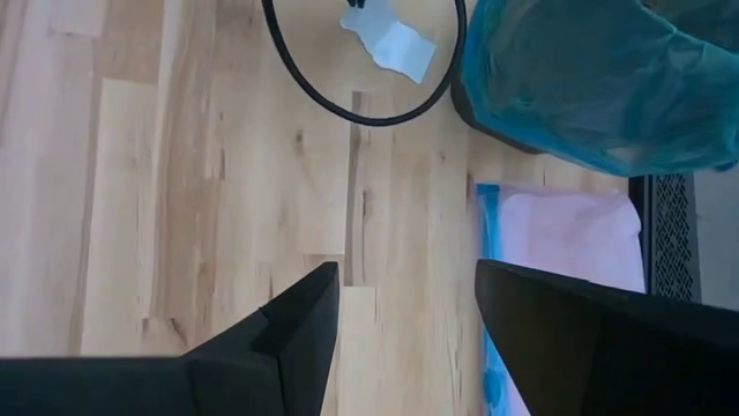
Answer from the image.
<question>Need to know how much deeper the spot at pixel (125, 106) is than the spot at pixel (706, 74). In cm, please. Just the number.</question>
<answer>13</answer>
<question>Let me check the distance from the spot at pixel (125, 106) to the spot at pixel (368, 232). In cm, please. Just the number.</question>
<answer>25</answer>
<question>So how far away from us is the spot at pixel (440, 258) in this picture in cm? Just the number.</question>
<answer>40</answer>
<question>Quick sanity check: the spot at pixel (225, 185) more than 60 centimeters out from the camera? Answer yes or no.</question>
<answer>No</answer>
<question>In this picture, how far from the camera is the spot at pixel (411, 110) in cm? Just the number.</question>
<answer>40</answer>
